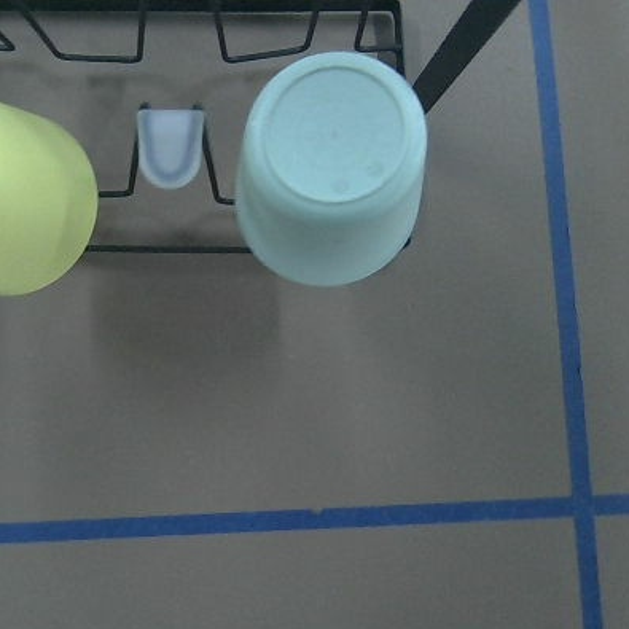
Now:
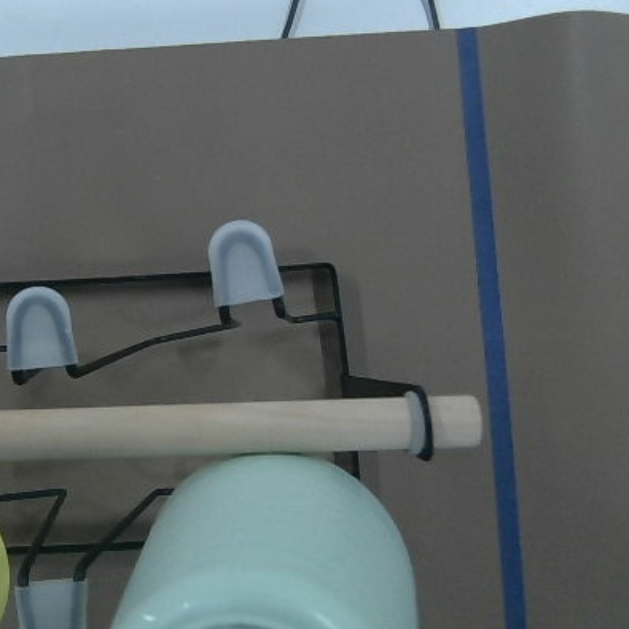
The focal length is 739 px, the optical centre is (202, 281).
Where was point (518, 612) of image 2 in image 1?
[566, 292]
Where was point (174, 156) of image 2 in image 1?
out of view
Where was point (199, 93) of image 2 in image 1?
out of view
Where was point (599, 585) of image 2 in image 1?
out of view
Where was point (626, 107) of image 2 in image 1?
out of view
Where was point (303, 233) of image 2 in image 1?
out of view
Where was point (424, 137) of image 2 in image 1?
out of view
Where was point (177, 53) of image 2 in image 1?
out of view
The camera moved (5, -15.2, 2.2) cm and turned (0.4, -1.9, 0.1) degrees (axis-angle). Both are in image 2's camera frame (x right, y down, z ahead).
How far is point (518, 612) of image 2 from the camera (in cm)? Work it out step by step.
In image 1: (566, 292)
Lens distortion: small
Corrected for the turn = (566, 292) rotated by (-0.4, 1.9, -0.1) degrees = (597, 297)
Shift in y = 297 - 612 = -315 px
Pixels from centre = 297 - 281 = 16 px
Depth = (focal length * move down - pixels from centre * move ahead) / shift = (739 * (-15.2) - 16 * 2.2) / (-315) = (-11232.8 - 35.2) / (-315) = -11268 / (-315) = 35.8 cm
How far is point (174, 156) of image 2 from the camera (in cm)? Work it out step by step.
In image 1: out of view, so can't triangulate
Estimated depth: about 38.8 cm
